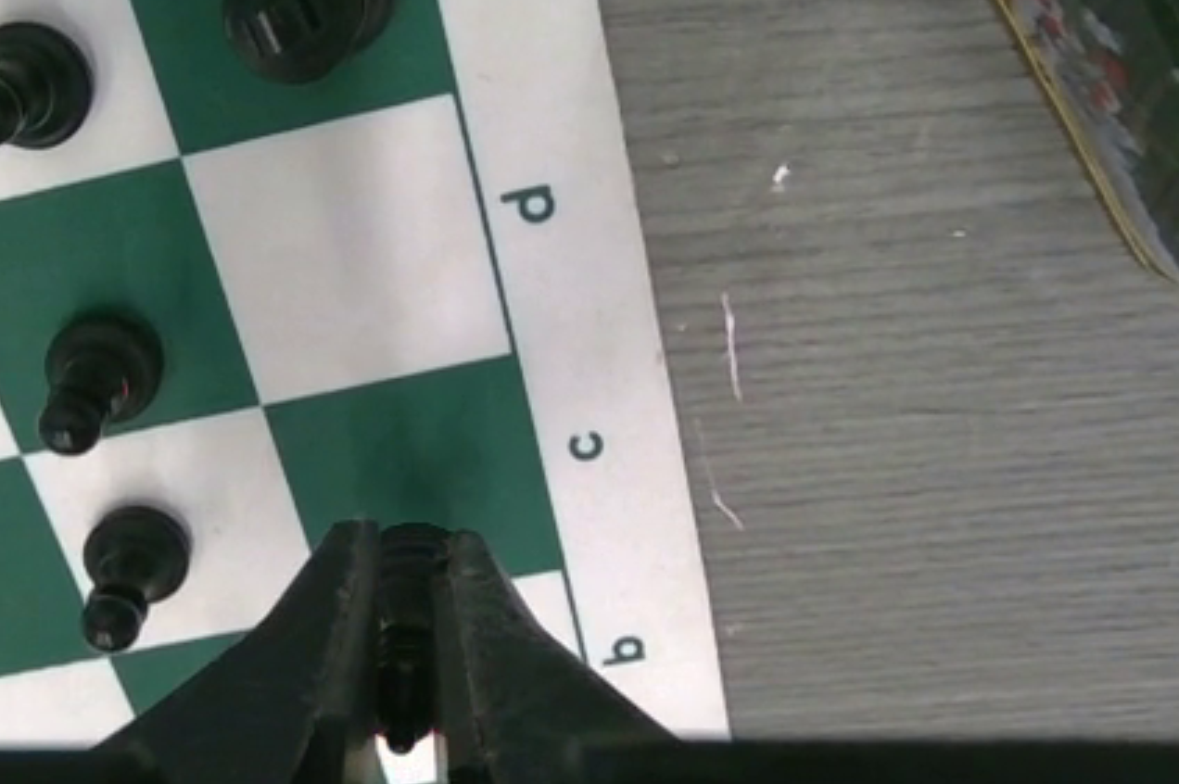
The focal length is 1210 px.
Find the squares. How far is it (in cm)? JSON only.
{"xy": [346, 259], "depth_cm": 16.5}
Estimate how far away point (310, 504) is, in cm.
18.1
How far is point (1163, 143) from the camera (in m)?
0.13
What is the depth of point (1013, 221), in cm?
16.2
